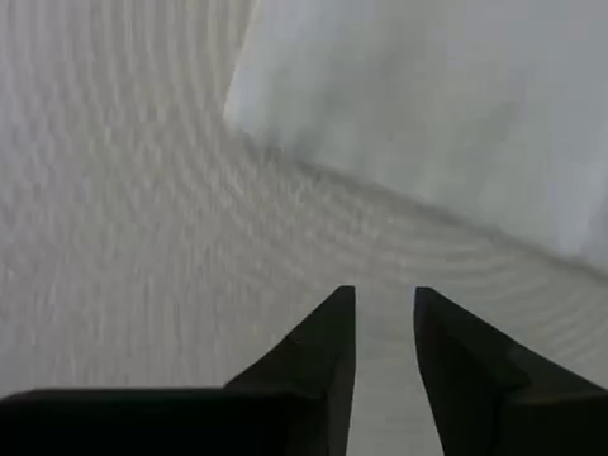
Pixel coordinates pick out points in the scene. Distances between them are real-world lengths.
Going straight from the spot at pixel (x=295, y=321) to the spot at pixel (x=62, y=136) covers 8.8 centimetres.
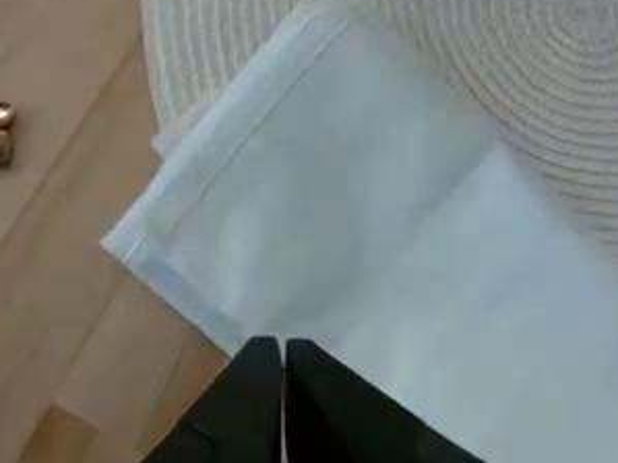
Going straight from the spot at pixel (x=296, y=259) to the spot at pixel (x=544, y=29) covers 13.5 centimetres.
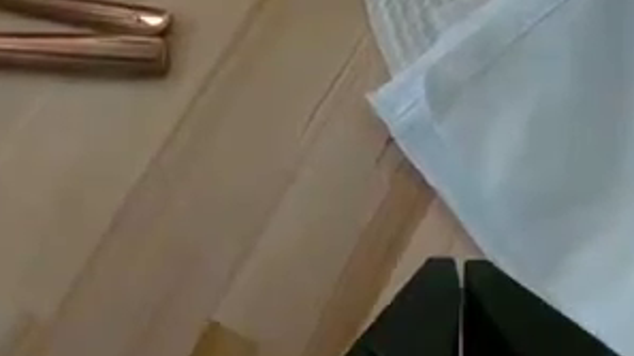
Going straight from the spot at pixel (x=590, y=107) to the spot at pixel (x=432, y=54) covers 6.0 centimetres.
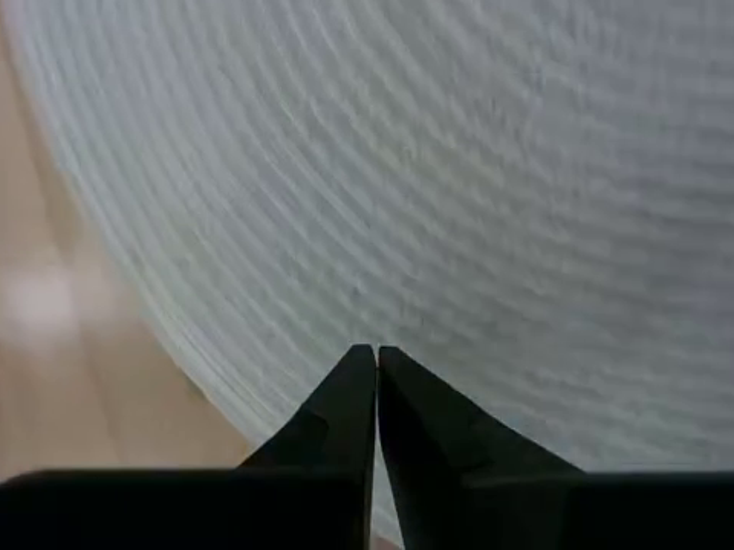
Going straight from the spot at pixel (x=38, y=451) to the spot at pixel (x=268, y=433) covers 8.5 centimetres.
